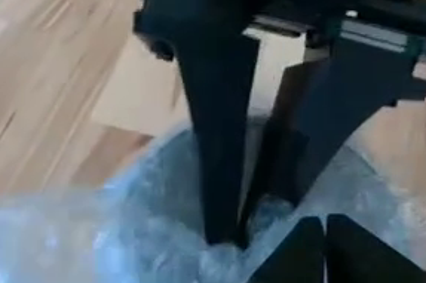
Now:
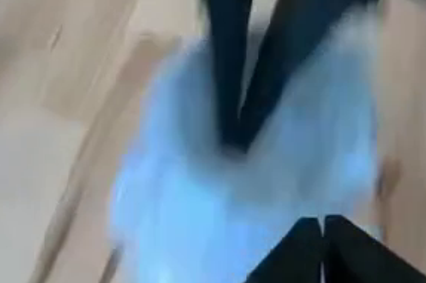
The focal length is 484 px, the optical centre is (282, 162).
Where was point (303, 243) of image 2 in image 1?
on the gripper
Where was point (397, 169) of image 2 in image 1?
hidden
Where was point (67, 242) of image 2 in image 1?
out of view
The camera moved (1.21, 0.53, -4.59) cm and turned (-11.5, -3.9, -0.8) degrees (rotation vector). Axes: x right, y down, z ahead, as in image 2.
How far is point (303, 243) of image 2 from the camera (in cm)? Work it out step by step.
Match in image 1: it moves with the camera, so can't triangulate
Estimated depth ~ 8.9 cm
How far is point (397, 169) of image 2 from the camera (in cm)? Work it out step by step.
Match in image 1: hidden, so can't triangulate
Estimated depth ~ 30.0 cm
